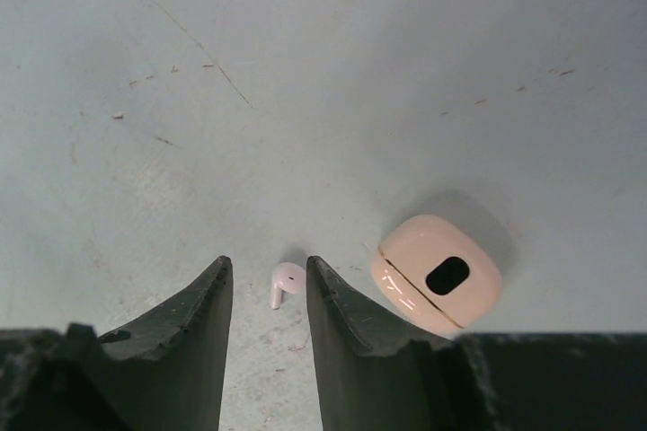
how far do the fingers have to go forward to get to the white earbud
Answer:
2.4 centimeters or so.
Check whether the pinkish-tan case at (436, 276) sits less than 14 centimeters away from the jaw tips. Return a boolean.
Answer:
True
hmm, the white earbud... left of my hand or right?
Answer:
The answer is right.
